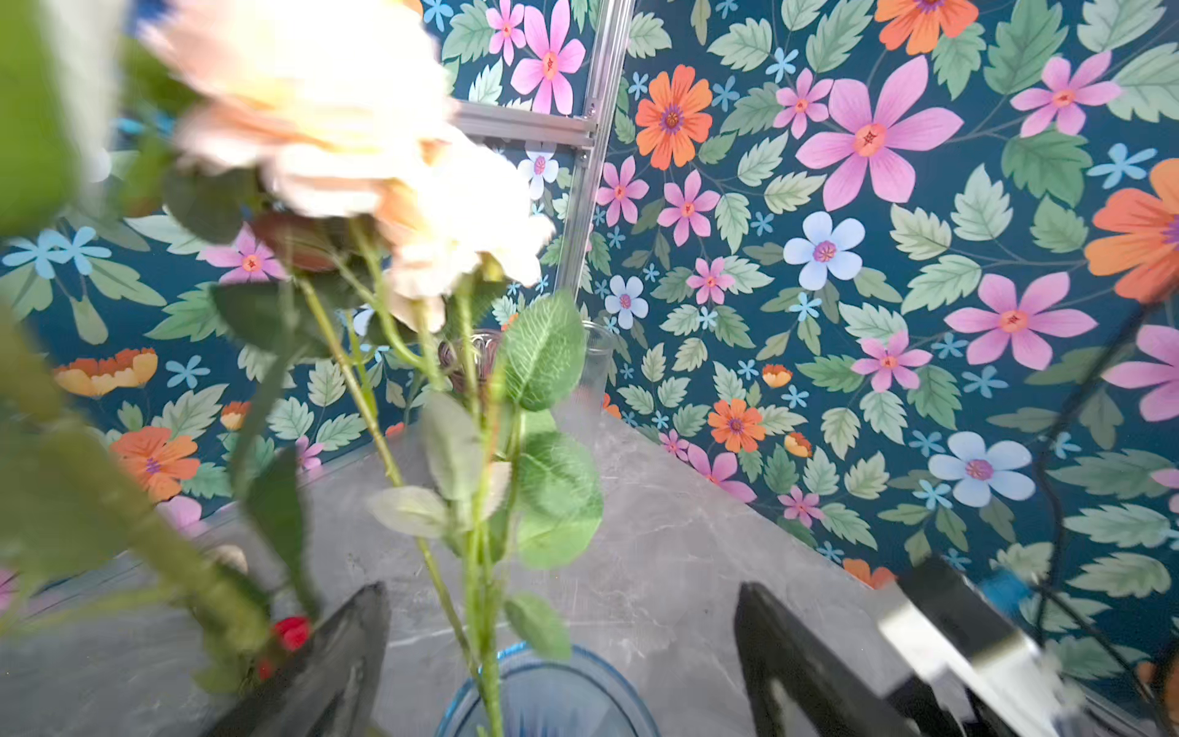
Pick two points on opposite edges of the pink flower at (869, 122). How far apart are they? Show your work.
Physical span ≈ 14.1 cm
Edge pixels: (846, 79), (910, 195)
Apparent span = √((910 - 846)² + (195 - 79)²) = 132 px
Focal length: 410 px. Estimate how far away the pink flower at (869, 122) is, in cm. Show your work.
Distance = focal length × physical span / apparent span = 410 × 14.1 / 132 = 43.8 cm
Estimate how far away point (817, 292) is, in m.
0.538
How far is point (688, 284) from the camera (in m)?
0.647
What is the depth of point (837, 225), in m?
0.503
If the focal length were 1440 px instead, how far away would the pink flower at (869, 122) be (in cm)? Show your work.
Distance = focal length × physical span / apparent span = 1440 × 14.1 / 132 = 153.8 cm
